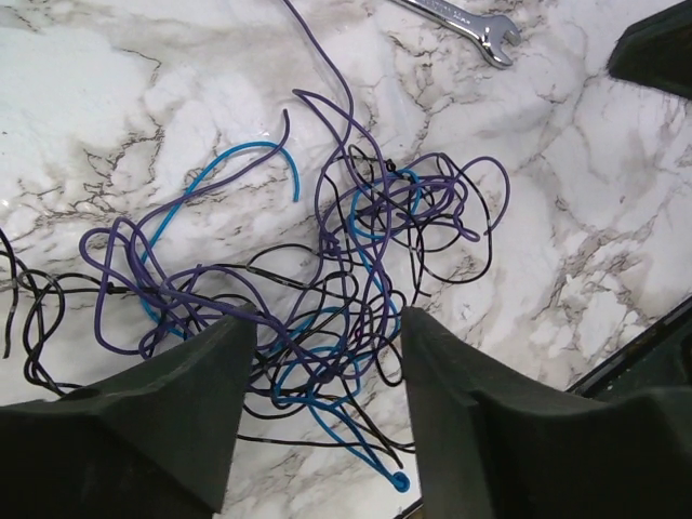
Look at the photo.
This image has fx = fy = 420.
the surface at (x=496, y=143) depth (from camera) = 0.257 m
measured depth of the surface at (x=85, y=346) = 0.164 m
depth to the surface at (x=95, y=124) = 0.163 m
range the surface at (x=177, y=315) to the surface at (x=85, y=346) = 0.035 m
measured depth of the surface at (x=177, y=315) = 0.178 m
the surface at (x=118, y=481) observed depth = 0.046 m
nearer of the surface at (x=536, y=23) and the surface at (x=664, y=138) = the surface at (x=536, y=23)
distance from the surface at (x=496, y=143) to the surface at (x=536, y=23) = 0.088 m
